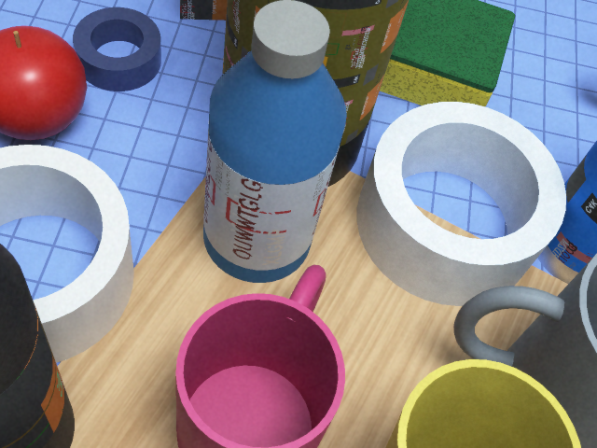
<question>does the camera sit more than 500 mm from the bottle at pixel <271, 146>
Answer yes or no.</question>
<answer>no</answer>
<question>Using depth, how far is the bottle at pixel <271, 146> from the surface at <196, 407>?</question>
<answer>140 mm</answer>
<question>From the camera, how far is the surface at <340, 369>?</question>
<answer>322 mm</answer>
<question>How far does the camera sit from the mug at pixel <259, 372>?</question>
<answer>398 mm</answer>
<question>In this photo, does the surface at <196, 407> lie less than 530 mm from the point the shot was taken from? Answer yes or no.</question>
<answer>yes</answer>
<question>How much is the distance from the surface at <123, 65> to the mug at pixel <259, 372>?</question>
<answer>205 mm</answer>
